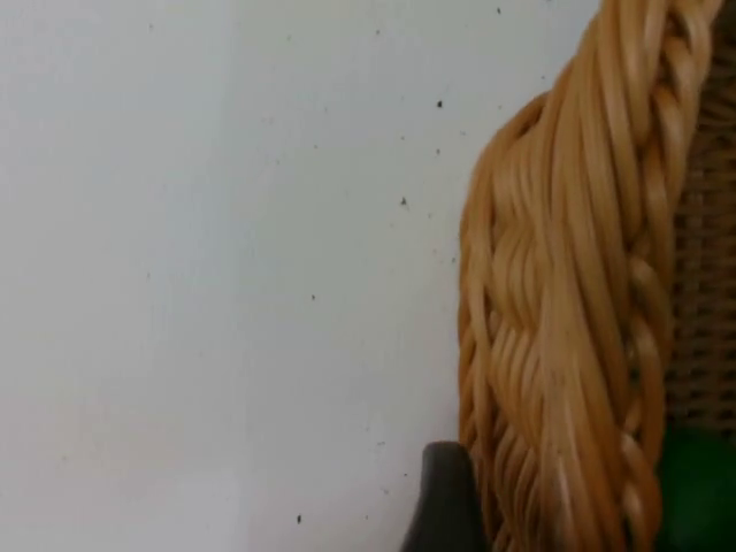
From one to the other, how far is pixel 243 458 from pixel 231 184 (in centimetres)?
5.7

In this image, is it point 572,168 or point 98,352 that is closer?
point 572,168

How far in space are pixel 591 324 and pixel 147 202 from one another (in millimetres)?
84

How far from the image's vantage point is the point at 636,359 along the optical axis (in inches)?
4.08

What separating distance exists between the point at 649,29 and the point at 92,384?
0.365ft

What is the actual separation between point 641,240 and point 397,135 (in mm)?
64

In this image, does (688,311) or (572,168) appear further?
(688,311)

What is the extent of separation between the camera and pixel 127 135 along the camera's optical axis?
13.2 centimetres

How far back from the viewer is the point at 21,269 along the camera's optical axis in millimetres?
125

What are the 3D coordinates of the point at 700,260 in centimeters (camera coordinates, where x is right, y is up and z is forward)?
(6.8, 0.6, 14.7)

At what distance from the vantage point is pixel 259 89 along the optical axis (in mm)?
143

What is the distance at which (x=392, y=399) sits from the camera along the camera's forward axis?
0.16 metres

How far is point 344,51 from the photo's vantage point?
5.82 inches

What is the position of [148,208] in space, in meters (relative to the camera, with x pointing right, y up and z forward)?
(-0.042, 0.015, 0.135)

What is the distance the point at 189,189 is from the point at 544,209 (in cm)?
6.9

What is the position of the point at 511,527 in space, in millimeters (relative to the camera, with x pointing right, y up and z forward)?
(24, -41, 123)

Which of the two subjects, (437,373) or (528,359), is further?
(437,373)

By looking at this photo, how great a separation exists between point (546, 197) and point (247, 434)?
0.260ft

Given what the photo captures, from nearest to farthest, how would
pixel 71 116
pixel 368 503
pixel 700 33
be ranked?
pixel 700 33 → pixel 71 116 → pixel 368 503

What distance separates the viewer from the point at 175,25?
0.13m

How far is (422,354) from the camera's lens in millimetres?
158

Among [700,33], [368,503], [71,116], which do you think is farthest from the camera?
[368,503]

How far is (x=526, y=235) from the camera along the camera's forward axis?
4.66 inches
